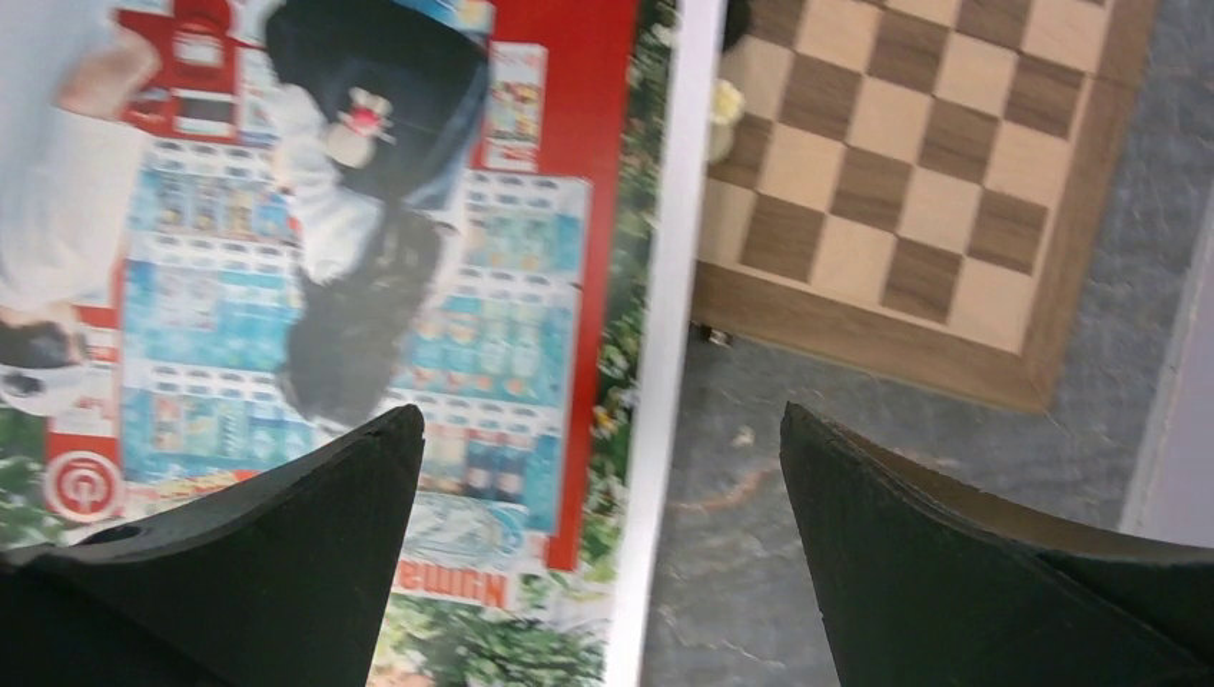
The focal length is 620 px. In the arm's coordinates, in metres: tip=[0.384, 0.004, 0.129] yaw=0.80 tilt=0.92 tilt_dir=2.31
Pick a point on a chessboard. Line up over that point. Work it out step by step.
Chessboard: at (908, 186)
Where the gripper would land: (583, 400)
Error right in the image ≈ 0.134 m
Error up in the image ≈ 0.086 m
Image right, in the arm's axes = (cos(yaw), sin(yaw)) = (cos(0.80), sin(0.80)) = (0.697, 0.717)
Image up, in the arm's axes = (-sin(yaw), cos(yaw)) = (-0.717, 0.697)
Move = error right · image right + error up · image up = 0.134 · (0.697, 0.717) + 0.086 · (-0.717, 0.697) = (0.032, 0.156) m
Target = tip + move = (0.384, 0.004) + (0.032, 0.156) = (0.416, 0.160) m
Distance to move = √(0.032² + 0.156²) = 0.159 m
Lined up to begin with (within 0.02 m)? 0.159 ≥ 0.02, so no
